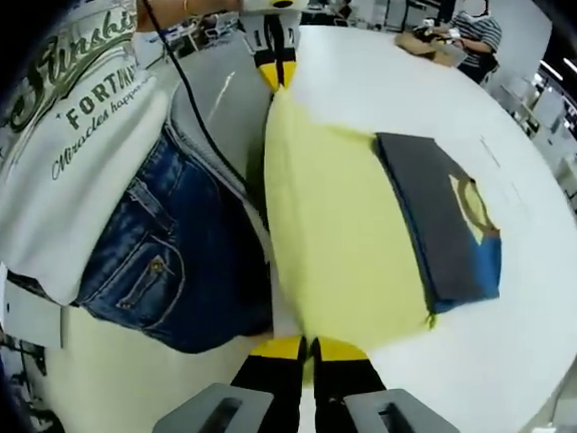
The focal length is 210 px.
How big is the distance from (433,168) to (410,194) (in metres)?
0.095

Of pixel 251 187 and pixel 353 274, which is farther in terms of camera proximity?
pixel 251 187

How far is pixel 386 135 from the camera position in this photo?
14.06 inches

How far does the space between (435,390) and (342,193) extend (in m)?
0.294

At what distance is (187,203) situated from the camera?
0.189m

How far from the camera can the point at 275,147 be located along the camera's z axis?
8.68 inches

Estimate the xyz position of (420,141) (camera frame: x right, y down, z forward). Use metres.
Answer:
(0.262, -0.160, 0.350)

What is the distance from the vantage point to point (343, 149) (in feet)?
1.066

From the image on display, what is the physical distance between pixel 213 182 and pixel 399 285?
10.04 inches

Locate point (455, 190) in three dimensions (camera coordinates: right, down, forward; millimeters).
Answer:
(290, -54, 289)

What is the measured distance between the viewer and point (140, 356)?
2.502 ft

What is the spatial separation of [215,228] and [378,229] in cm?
20.3

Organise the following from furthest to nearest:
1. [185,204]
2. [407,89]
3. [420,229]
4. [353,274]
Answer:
[407,89]
[420,229]
[353,274]
[185,204]

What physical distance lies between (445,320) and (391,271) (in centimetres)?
10.5

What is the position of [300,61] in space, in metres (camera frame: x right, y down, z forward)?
(0.029, -0.547, 0.603)

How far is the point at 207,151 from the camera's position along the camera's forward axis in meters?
0.213

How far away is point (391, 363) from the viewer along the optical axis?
17.6 cm

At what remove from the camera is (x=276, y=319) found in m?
0.214

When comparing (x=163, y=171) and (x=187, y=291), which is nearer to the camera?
(x=163, y=171)

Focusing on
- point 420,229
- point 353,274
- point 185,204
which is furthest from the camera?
point 420,229

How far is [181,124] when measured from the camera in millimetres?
181

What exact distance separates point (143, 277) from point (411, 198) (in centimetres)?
34.6

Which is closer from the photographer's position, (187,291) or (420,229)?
(187,291)
